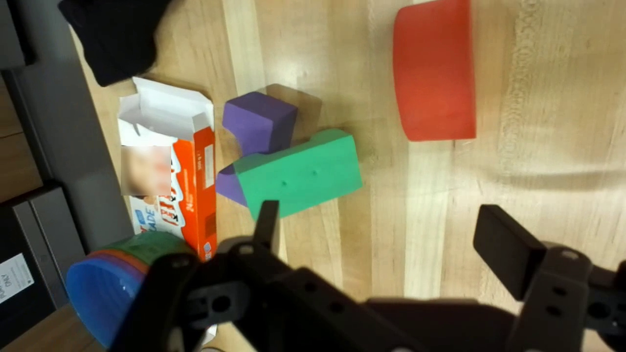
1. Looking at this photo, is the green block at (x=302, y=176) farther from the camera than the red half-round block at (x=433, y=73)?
Yep
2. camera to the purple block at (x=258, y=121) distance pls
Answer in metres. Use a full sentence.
Seen from the camera, the purple block at (x=258, y=121) lies at a depth of 0.233 m.
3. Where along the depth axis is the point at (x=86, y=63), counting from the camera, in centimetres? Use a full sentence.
From the lens, the point at (x=86, y=63) is about 33.4 cm away.
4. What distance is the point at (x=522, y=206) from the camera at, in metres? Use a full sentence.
From the lens, the point at (x=522, y=206) is about 0.223 m away.
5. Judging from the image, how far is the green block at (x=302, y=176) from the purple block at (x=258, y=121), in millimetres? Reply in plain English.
Straight-line distance, the green block at (x=302, y=176) to the purple block at (x=258, y=121): 49 mm.
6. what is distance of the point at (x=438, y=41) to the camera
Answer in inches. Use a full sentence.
The depth of the point at (x=438, y=41) is 6.9 in.
